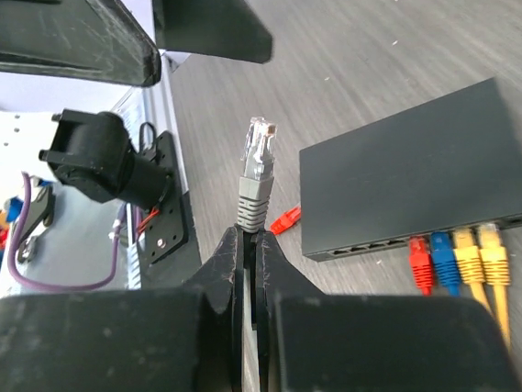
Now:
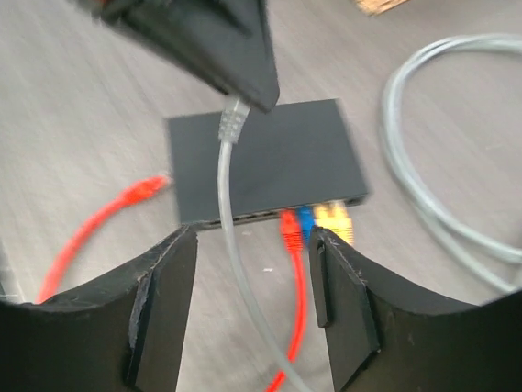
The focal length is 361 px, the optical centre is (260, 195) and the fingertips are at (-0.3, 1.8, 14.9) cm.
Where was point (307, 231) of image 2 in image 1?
[440, 264]
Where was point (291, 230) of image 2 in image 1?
[420, 263]
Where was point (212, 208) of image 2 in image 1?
[335, 238]
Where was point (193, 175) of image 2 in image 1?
[317, 206]
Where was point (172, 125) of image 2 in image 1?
[301, 156]
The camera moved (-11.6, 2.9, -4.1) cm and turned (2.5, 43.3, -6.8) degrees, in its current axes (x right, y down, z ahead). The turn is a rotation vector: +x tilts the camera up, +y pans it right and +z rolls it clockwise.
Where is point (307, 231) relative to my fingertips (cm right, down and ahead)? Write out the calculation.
In image 1: (440, 264)
Lens distortion: small
Without the rotation = (440, 264) rotated by (-2.5, -43.3, 6.8) degrees = (142, 280)
Shift in x = 142 - 307 = -165 px
Pixels from centre = 142 - 260 = -118 px
Depth = (focal length · move right - pixels from centre · move ahead) / shift = (361 · (-11.6) - (-118) · (-4.1)) / (-165) = (-4187.6 - 483.8) / (-165) = -4671.4 / (-165) = 28.3 cm
Right of the camera = (x - centre x) · depth / focal length = (307 - 260) · 28.3 / 361 = 3.7 cm
Down from the camera = (y - centre y) · depth / focal length = (231 - 195) · 28.3 / 361 = 2.8 cm
Offset = (right, down, depth) - fingertips = (3.7, 2.8, 28.3) - (-0.3, 1.8, 14.9) = (4.0, 1.0, 13.4) cm
Between the fingers? no
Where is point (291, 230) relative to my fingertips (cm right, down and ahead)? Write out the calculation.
In image 1: (420, 263)
Lens distortion: small
Without the rotation = (420, 263) rotated by (-2.5, -43.3, 6.8) degrees = (123, 280)
Shift in x = 123 - 291 = -168 px
Pixels from centre = 123 - 260 = -137 px
Depth = (focal length · move right - pixels from centre · move ahead) / shift = (361 · (-11.6) - (-137) · (-4.1)) / (-168) = (-4187.6 - 561.7) / (-168) = -4749.3 / (-168) = 28.3 cm
Right of the camera = (x - centre x) · depth / focal length = (291 - 260) · 28.3 / 361 = 2.4 cm
Down from the camera = (y - centre y) · depth / focal length = (230 - 195) · 28.3 / 361 = 2.7 cm
Offset = (right, down, depth) - fingertips = (2.4, 2.7, 28.3) - (-0.3, 1.8, 14.9) = (2.7, 0.9, 13.4) cm
Between the fingers? no
